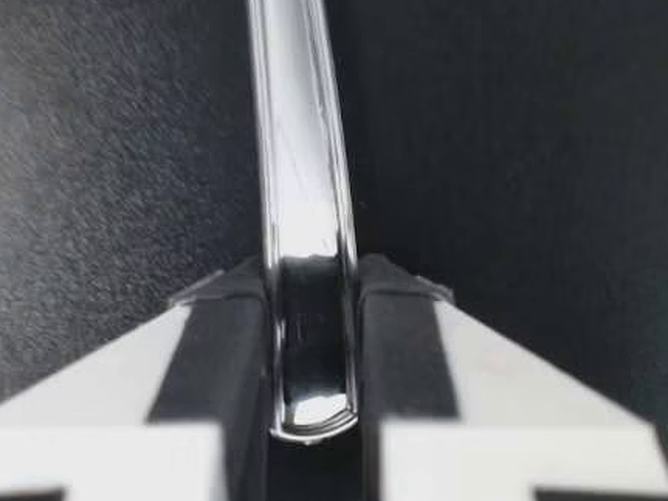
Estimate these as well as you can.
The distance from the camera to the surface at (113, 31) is 0.156 meters.
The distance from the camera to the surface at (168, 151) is 0.156 meters.
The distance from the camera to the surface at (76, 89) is 0.157 meters.
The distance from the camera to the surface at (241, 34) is 0.154 meters.
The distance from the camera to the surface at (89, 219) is 0.157 meters.
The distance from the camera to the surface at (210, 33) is 0.155 meters.
